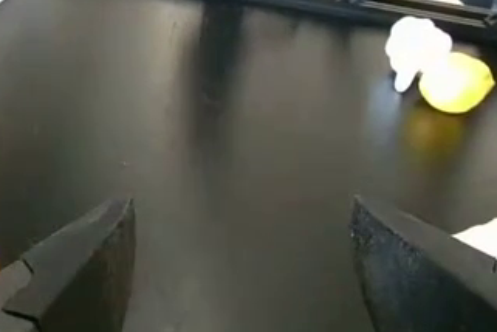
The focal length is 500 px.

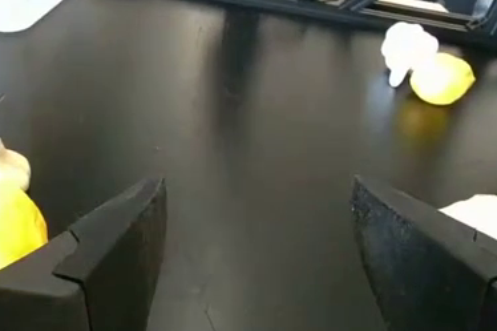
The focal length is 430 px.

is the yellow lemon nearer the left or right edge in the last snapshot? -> right
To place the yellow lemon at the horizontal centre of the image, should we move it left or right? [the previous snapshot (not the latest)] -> left
